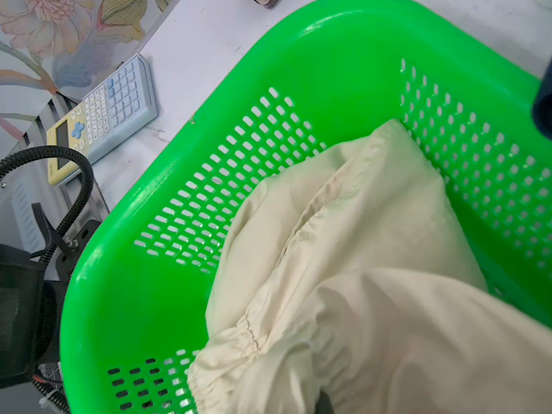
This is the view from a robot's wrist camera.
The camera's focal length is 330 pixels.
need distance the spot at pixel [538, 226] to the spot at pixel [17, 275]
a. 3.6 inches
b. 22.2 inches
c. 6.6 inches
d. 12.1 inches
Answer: d. 12.1 inches
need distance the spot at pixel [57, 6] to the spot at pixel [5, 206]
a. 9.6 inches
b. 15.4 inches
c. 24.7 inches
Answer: a. 9.6 inches
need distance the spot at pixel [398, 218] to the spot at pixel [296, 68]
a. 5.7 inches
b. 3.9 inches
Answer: b. 3.9 inches
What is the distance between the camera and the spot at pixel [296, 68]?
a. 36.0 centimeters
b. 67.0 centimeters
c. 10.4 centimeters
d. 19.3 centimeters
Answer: d. 19.3 centimeters
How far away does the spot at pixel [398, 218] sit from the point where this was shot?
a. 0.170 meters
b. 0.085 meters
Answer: a. 0.170 meters
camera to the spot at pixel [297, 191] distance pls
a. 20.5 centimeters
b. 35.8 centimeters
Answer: a. 20.5 centimeters
